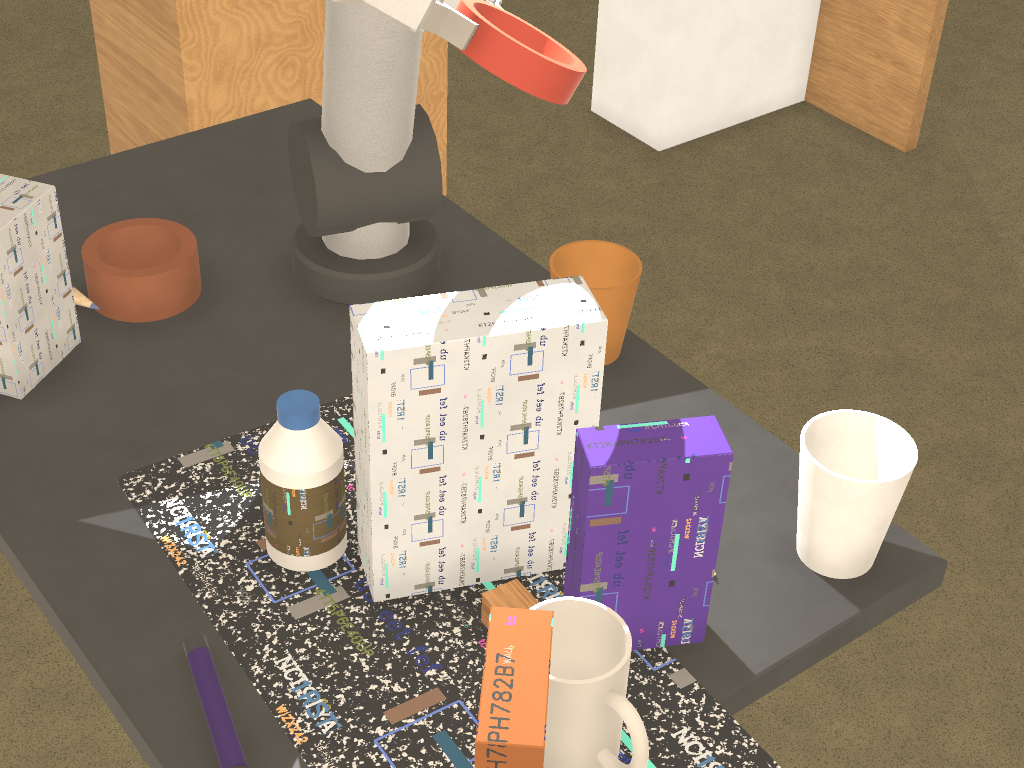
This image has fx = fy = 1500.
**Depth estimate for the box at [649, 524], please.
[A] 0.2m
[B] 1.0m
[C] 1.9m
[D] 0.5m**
[B] 1.0m

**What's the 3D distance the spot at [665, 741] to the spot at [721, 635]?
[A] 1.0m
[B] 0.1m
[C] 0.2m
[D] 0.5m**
[B] 0.1m

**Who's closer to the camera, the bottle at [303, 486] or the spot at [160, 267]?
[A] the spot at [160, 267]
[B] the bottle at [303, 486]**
[B] the bottle at [303, 486]

